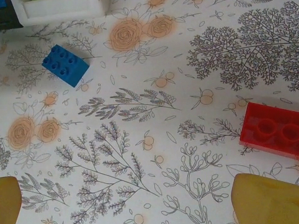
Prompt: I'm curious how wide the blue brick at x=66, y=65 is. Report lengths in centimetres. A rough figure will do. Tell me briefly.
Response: Maybe 3 cm.

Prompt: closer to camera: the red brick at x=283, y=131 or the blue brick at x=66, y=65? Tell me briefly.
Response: The red brick is nearer the lens.

